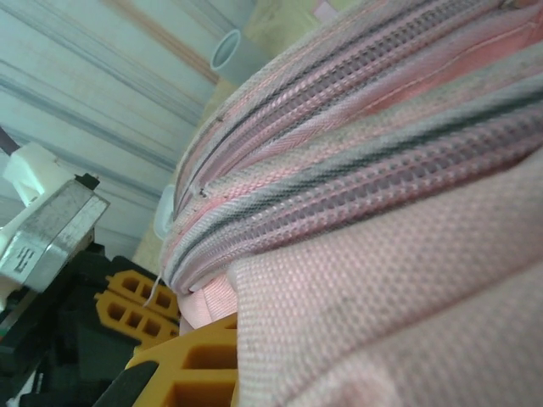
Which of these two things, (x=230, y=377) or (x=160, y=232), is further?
(x=160, y=232)

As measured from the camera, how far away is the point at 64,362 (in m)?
0.171

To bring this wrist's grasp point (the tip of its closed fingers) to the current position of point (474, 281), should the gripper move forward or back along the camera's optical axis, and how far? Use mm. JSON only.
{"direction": "back", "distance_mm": 49}

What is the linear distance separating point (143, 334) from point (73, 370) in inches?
1.44

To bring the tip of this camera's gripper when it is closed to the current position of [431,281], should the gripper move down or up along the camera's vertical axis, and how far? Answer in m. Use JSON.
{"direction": "up", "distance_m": 0.025}

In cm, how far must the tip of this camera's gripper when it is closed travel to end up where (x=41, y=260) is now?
10.6

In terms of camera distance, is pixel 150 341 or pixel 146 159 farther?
pixel 146 159

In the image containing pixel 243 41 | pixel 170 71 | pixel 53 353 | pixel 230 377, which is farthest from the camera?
pixel 170 71

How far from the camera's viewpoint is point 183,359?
6.4 cm

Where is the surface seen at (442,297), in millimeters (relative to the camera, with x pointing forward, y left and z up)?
(45, -23, -13)

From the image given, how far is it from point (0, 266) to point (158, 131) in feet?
2.033

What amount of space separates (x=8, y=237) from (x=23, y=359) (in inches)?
2.78

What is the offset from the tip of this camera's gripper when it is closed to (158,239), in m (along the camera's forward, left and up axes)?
(0.534, 0.219, -0.034)

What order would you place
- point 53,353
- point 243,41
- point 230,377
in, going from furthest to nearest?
point 243,41, point 53,353, point 230,377

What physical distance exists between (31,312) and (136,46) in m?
0.618

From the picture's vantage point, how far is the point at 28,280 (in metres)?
0.137

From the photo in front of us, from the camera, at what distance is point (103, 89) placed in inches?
24.80

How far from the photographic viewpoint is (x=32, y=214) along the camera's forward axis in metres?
0.139

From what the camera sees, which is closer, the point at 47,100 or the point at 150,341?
the point at 150,341

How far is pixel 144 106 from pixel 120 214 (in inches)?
9.17

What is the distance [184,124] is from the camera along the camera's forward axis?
734mm

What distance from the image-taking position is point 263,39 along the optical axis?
611mm

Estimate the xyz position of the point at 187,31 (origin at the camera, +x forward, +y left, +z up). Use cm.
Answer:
(68.7, 18.0, 35.7)

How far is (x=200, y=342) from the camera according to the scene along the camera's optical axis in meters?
0.071

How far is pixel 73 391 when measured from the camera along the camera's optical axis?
16.9 centimetres

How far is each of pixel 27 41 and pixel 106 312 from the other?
1.926ft

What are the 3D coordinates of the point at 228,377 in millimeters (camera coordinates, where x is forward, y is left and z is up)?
(59, 8, -31)
